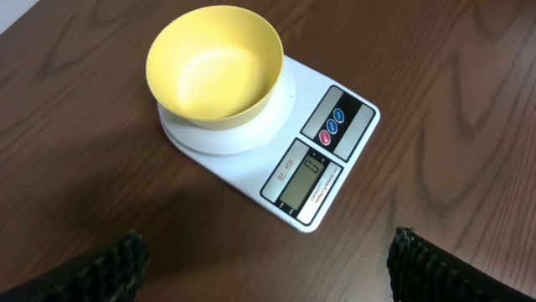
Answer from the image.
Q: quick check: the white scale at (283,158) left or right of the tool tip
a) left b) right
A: b
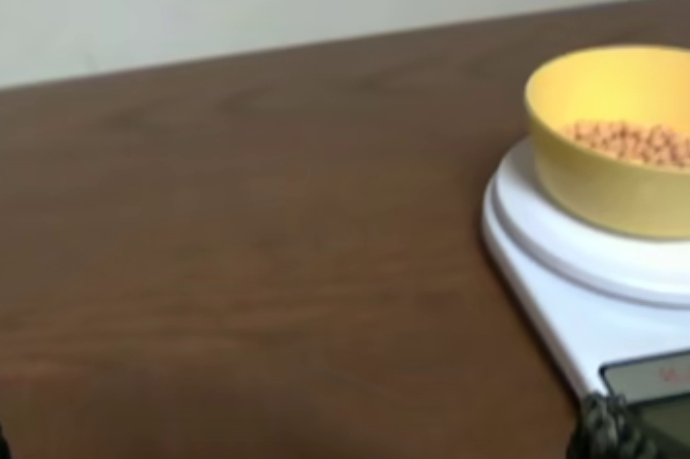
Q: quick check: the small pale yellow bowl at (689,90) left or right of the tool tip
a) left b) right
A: b
